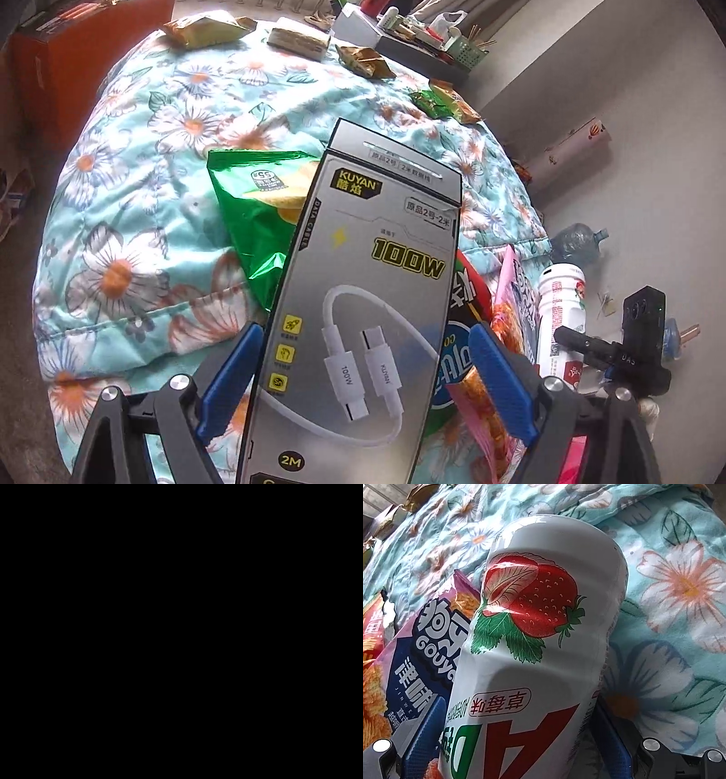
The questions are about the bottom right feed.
- dist the white strawberry drink bottle at (534, 670) to the blue-and-orange chip bag at (403, 678)? (Unit: inches) Leave out the unit.
= 5.1
- Any idea how far the spot at (668, 610) is from the spot at (509, 609)? (Unit: inches) Leave out the unit.
= 3.4
- From this vantage point, how far off is the spot at (468, 600)? (Unit: inches) Leave out the unit.
= 6.3
- Say how far the spot at (661, 572) is from the spot at (468, 600). (Unit: inches) Leave out the unit.
= 5.1
- I want to know how far the spot at (477, 502) is from the spot at (377, 645). (Unit: inches) Leave out the unit.
= 7.5
